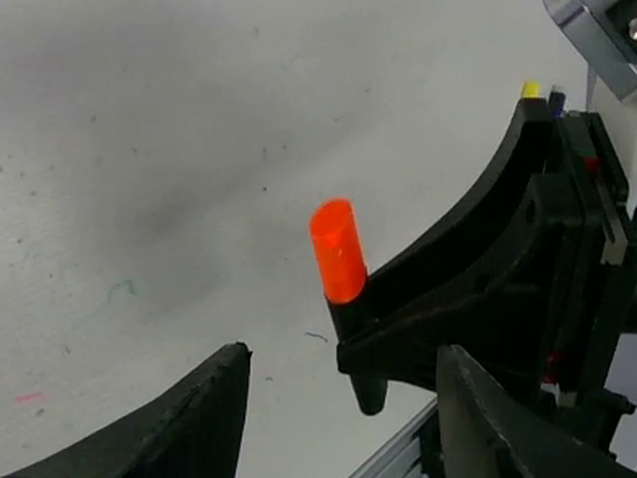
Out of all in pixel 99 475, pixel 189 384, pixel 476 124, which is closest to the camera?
pixel 99 475

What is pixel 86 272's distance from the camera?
11.92 inches

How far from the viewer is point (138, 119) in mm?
305

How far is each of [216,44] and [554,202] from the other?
207mm

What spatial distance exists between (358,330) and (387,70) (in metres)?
0.233

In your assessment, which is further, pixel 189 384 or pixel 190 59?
pixel 190 59

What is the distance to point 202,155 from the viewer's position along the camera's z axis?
0.334m

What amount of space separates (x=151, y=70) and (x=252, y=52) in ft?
0.201

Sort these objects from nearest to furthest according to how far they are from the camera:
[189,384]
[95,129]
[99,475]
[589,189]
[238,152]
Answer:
1. [99,475]
2. [189,384]
3. [589,189]
4. [95,129]
5. [238,152]

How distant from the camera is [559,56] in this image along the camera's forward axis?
1.997 feet

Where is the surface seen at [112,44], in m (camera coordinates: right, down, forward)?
(-0.090, -0.085, 0.288)

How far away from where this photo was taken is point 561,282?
19.2 cm

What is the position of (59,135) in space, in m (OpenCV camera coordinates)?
(-0.109, -0.044, 0.280)

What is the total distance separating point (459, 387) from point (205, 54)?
255 millimetres

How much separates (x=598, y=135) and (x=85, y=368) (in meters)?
0.250

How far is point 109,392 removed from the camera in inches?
12.78

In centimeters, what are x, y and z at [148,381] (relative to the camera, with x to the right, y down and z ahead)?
(-8.7, 7.4, 33.9)

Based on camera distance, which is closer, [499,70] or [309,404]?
[309,404]

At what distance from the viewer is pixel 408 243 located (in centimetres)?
48.3

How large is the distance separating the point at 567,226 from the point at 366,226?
26.7 centimetres

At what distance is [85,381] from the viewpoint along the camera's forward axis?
314 millimetres

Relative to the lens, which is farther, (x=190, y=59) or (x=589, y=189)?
(x=190, y=59)

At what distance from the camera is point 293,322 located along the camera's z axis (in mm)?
409
